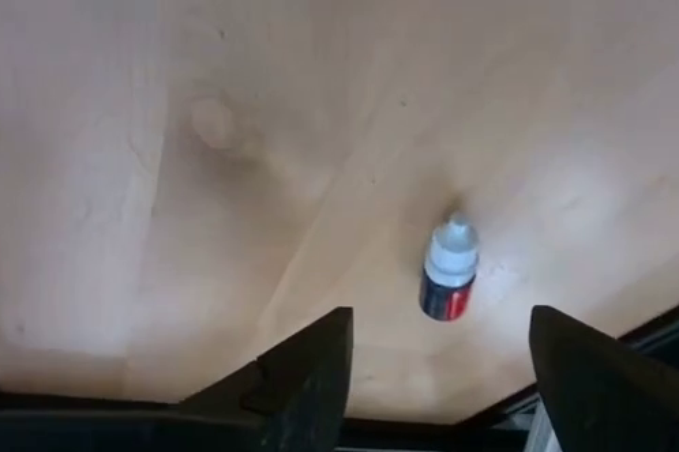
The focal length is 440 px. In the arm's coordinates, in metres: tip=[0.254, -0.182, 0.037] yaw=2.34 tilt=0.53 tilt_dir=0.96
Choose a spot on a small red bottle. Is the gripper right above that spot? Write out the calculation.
Small red bottle: pixel (449, 272)
Where the gripper would land: (415, 197)
Error right in the image ≈ 0.010 m
Error up in the image ≈ -0.022 m
Image right, in the arm's axes = (cos(yaw), sin(yaw)) = (cos(2.34), sin(2.34)) = (-0.696, 0.718)
Image up, in the arm's axes = (-sin(yaw), cos(yaw)) = (-0.718, -0.696)
Move = error right * image right + error up * image up = 0.010 * (-0.696, 0.718) + (-0.022) * (-0.718, -0.696) = (0.009, 0.022) m
New position = tip + move = (0.254, -0.182) + (0.009, 0.022) = (0.263, -0.160) m
Length of the move = sqrt(0.009^2 + 0.022^2) = 0.024 m
Lined up (within 0.02 m)? 0.024 >= 0.02, so no
